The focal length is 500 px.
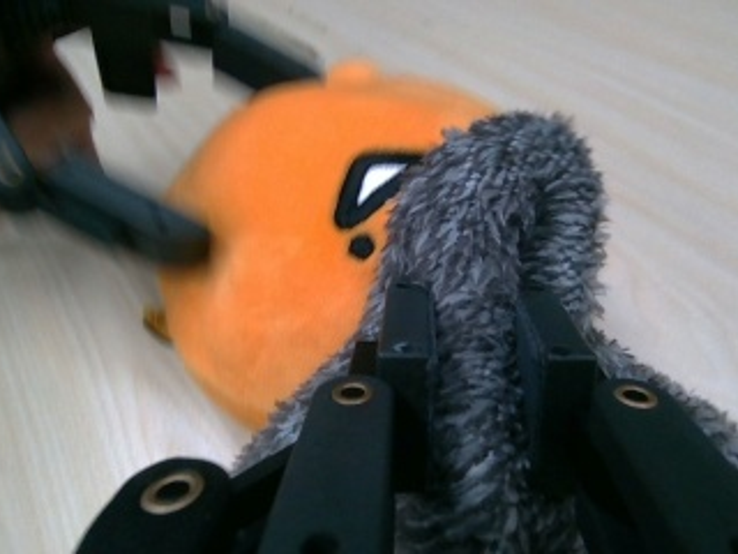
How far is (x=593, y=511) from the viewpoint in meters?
0.06

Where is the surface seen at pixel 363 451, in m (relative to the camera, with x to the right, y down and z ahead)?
(0.000, 0.020, 0.057)

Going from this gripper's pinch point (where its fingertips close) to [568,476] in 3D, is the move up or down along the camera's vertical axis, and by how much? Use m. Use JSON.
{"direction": "down", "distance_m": 0.023}

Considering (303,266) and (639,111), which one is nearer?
(303,266)

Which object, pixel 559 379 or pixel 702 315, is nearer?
pixel 559 379

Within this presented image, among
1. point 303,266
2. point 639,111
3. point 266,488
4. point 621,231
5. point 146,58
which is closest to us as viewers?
point 266,488

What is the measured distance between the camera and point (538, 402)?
0.231 ft

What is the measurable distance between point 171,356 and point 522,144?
0.559 feet

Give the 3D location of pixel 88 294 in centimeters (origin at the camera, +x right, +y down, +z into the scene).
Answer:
(-13.0, 0.8, 24.7)

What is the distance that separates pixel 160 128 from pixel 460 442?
1.031 ft

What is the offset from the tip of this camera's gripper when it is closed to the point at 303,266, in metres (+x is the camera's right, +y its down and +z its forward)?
(-0.034, -0.009, 0.006)

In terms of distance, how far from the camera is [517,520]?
0.07 metres

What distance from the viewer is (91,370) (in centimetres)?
22.0

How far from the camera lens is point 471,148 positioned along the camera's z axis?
10.5 cm

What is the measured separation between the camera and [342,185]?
121 millimetres

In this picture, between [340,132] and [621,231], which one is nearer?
[340,132]

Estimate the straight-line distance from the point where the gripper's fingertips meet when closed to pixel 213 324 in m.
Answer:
0.07

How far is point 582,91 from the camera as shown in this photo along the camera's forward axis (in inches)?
11.15

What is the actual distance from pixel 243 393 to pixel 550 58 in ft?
0.95

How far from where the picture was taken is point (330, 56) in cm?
35.1

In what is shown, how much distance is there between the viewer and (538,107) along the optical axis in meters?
0.28

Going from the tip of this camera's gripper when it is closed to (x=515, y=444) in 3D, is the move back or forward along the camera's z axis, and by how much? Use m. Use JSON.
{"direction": "back", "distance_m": 0.035}

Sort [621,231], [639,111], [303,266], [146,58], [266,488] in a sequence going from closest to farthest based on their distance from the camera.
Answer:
1. [266,488]
2. [303,266]
3. [146,58]
4. [621,231]
5. [639,111]

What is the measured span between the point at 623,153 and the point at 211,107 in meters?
0.25

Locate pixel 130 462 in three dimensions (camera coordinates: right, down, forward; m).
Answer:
(-0.086, 0.068, 0.191)

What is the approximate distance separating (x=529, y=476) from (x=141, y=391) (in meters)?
0.18

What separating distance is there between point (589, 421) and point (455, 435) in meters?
0.02
